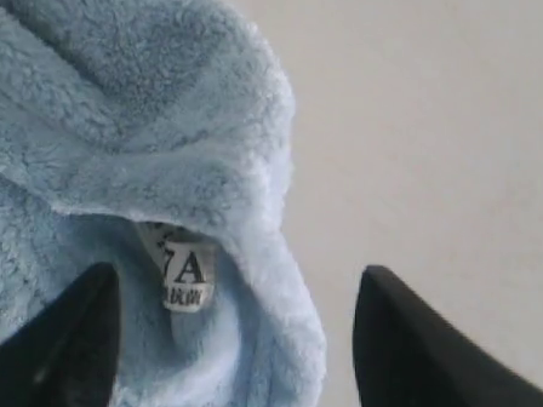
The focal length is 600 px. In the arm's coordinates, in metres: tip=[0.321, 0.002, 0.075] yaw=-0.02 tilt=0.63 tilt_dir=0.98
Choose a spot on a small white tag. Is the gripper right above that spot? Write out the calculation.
Small white tag: pixel (184, 276)
Spot straight below the gripper: (165, 291)
Gap right in the image ≈ 0.004 m
Gap up in the image ≈ 0.005 m
Image right, in the arm's axes = (cos(yaw), sin(yaw)) = (cos(-0.02), sin(-0.02)) = (1.000, -0.020)
Image up, in the arm's axes = (-sin(yaw), cos(yaw)) = (0.020, 1.000)
Move = gap right × image right + gap up × image up = 0.004 × (1.000, -0.020) + 0.005 × (0.020, 1.000) = (0.004, 0.005) m
New position = tip + move = (0.321, 0.002) + (0.004, 0.005) = (0.325, 0.007) m
Distance to move = √(0.004² + 0.005²) = 0.006 m
Lined up (within 0.02 m)? 0.006 < 0.02, so yes
